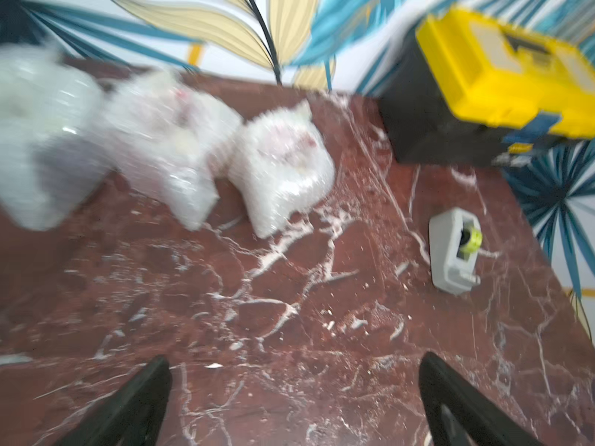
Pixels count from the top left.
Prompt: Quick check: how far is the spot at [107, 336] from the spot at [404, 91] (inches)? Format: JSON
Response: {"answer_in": 21.0}

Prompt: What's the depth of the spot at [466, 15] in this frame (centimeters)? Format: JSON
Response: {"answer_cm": 37.3}

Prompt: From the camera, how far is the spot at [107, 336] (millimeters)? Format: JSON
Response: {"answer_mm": 245}

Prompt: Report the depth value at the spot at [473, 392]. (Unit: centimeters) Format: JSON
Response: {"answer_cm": 7.3}

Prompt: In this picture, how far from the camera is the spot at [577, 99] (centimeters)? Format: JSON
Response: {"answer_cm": 39.0}

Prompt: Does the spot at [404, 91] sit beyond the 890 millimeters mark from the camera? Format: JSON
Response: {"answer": false}

